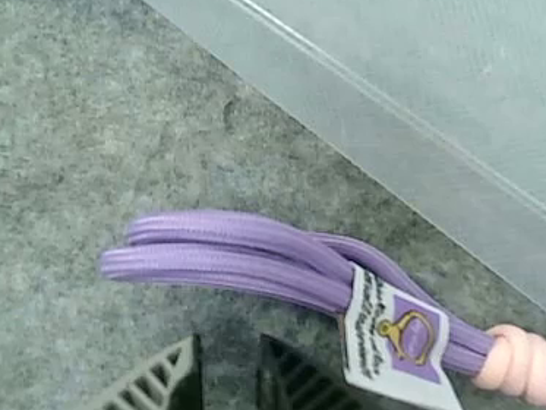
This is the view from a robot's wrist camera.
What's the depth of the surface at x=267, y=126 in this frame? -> Approx. 173 millimetres.
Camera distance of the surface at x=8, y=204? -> Approx. 155 millimetres.
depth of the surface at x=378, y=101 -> Approx. 182 millimetres.
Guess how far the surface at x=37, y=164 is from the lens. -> Approx. 159 millimetres.
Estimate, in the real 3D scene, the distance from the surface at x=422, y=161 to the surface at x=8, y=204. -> Approx. 106 millimetres.
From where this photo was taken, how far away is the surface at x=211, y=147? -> Approx. 169 millimetres.
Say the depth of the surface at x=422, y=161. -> Approx. 178 millimetres.
